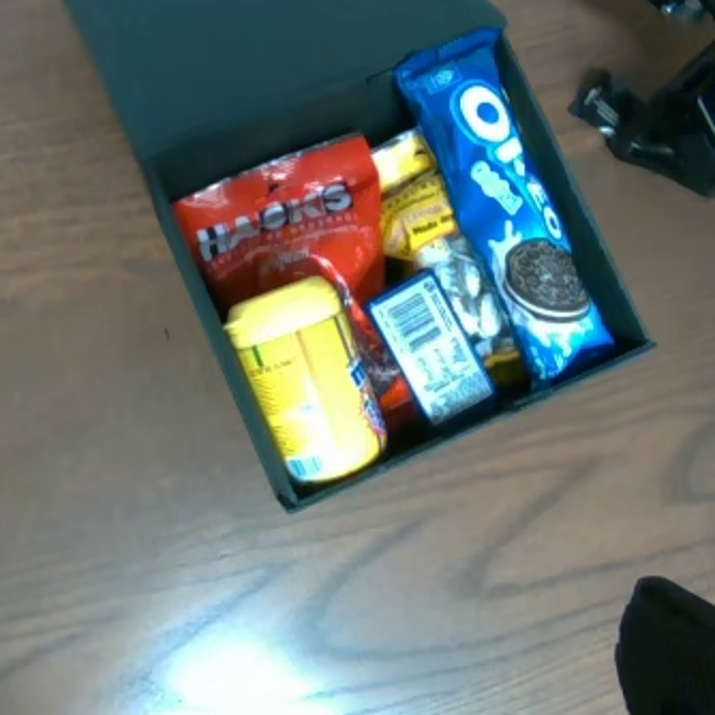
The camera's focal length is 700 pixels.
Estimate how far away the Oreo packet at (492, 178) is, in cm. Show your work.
Actual span ≈ 17.1 cm
Edges: (444, 45), (563, 370)
Apparent span = √((563 − 444)² + (370 − 45)²) = 346 px
Depth = focal length × actual span / apparent span = 700 × 17.1 / 346 = 34.6 cm
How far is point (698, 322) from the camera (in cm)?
42.9
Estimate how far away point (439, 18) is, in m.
0.353
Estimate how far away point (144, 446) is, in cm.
39.1
